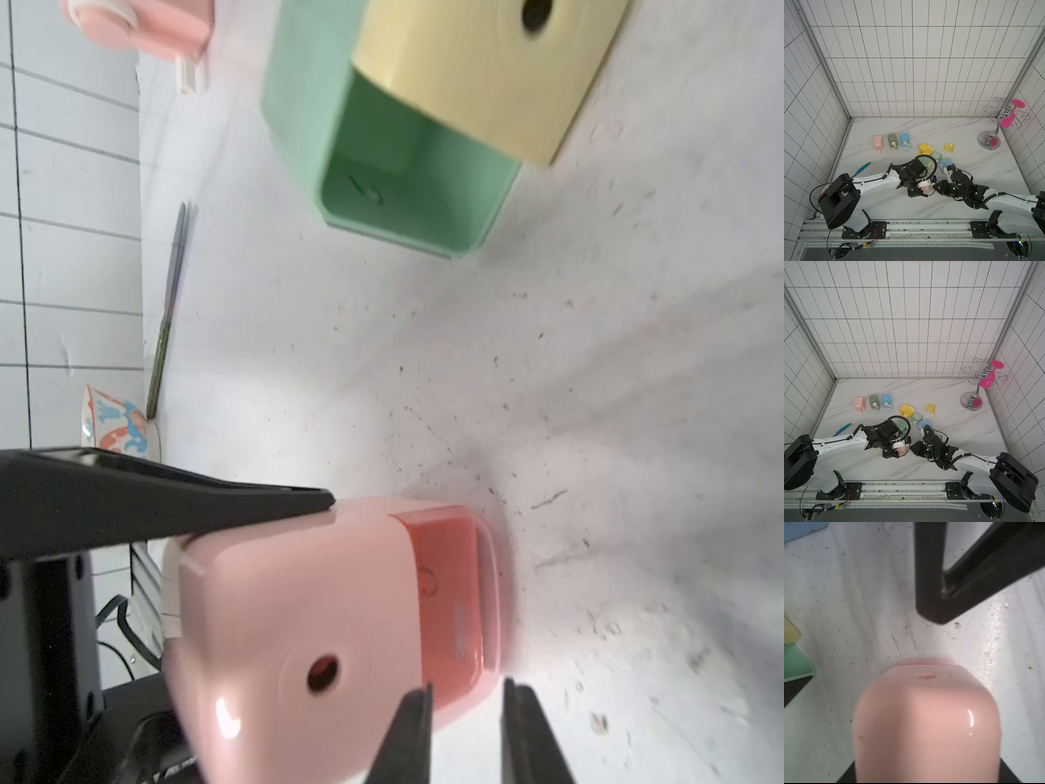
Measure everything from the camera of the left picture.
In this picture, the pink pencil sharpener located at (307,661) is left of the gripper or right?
left
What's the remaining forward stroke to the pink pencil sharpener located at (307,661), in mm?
around 17 millimeters
